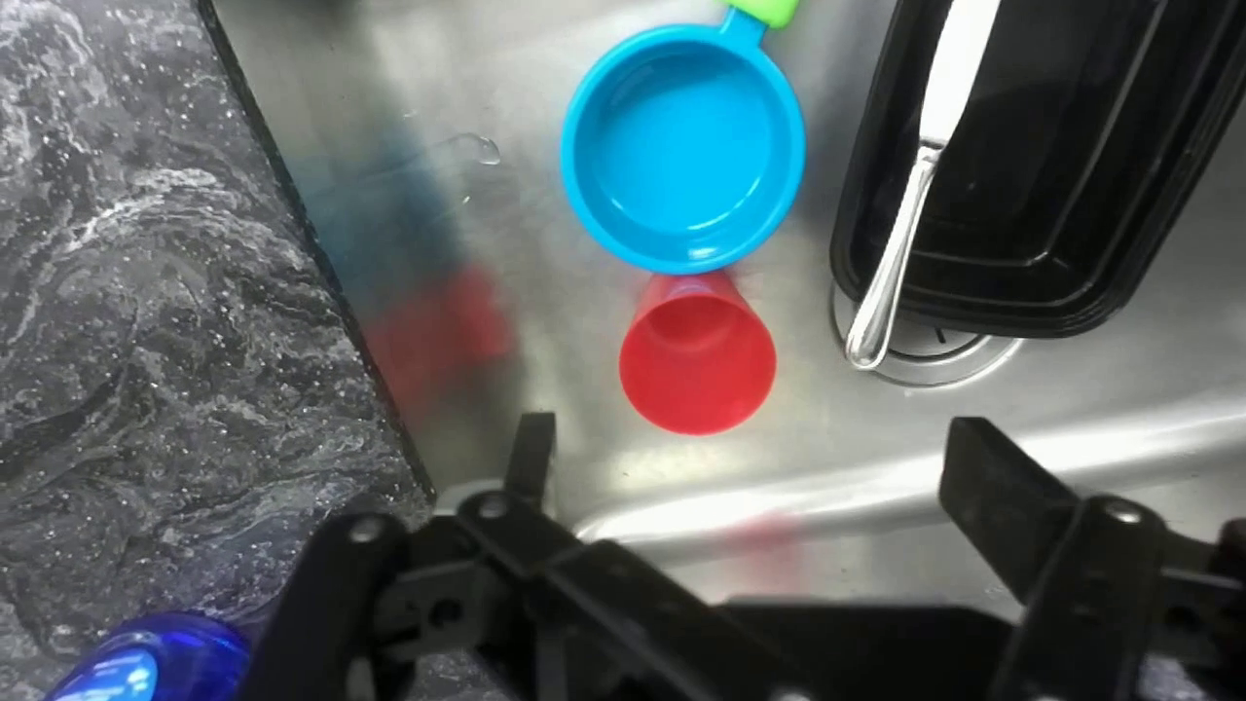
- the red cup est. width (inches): 3.1
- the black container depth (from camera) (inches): 15.1
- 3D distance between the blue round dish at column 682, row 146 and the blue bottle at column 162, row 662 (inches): 14.2
